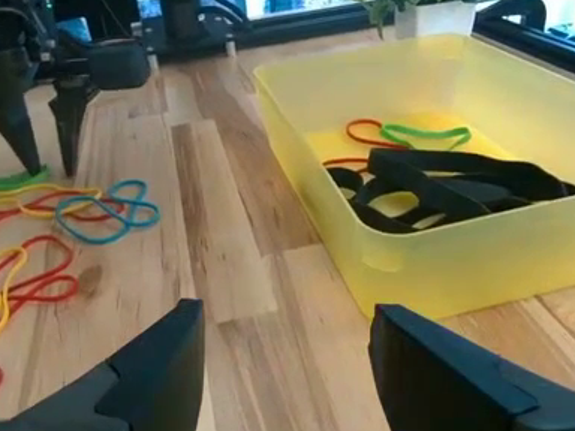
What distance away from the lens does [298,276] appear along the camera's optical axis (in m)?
0.286

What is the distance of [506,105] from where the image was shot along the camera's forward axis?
1.275ft

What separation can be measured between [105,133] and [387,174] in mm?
292

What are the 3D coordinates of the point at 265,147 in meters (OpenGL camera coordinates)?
(-0.020, 0.059, -0.427)

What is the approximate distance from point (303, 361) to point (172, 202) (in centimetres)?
17.9

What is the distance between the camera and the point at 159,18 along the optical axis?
66.7 cm

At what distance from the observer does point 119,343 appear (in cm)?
24.8

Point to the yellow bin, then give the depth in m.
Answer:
(478,262), 0.229 m

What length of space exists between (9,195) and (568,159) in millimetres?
423

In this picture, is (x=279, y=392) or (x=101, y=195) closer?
(x=279, y=392)

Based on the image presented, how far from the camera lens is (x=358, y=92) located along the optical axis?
0.435 meters

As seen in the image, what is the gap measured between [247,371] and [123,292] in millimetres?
99

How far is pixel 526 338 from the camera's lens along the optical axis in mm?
238

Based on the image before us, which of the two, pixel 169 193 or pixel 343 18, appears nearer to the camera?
pixel 169 193

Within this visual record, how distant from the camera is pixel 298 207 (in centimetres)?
34.5

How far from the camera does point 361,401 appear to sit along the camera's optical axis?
21.2 centimetres

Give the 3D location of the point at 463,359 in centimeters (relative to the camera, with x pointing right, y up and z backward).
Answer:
(2.7, -2.2, -7.6)

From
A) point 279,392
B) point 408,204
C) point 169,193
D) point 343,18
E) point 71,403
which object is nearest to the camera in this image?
point 71,403
